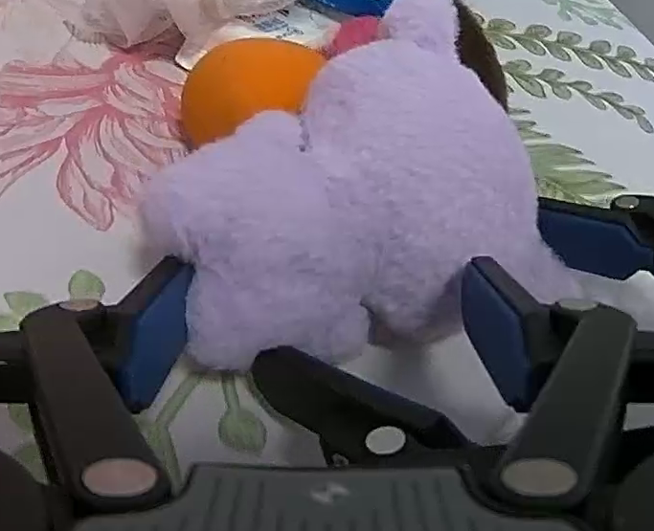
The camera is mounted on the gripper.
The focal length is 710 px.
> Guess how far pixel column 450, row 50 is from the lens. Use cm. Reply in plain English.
Measured from the camera, pixel column 450, row 50 is 18.3 centimetres away.
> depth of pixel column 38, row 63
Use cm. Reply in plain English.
From the lens, pixel column 38, row 63 is about 23.5 centimetres away.
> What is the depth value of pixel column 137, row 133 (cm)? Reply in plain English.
The distance from the camera to pixel column 137, row 133 is 22.6 centimetres.
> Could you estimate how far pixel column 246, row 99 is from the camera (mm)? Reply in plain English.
Looking through the camera, pixel column 246, row 99 is about 205 millimetres away.
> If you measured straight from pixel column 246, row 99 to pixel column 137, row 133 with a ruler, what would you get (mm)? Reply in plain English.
The 3D distance between pixel column 246, row 99 and pixel column 137, row 133 comes to 44 millimetres.
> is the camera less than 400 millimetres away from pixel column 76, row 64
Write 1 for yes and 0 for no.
1
